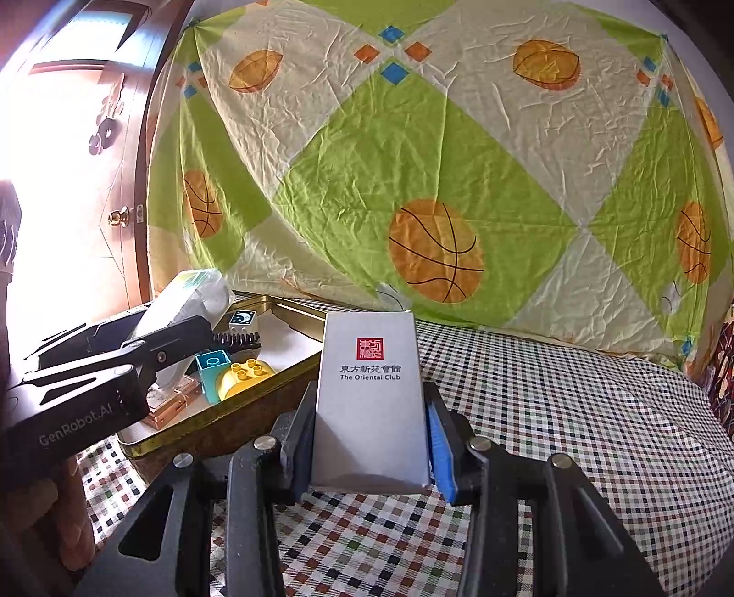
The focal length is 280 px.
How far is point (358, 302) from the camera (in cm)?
52.5
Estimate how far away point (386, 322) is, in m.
0.124
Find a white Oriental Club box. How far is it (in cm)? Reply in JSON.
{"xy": [370, 438], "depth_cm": 9.2}
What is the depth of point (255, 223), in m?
0.519
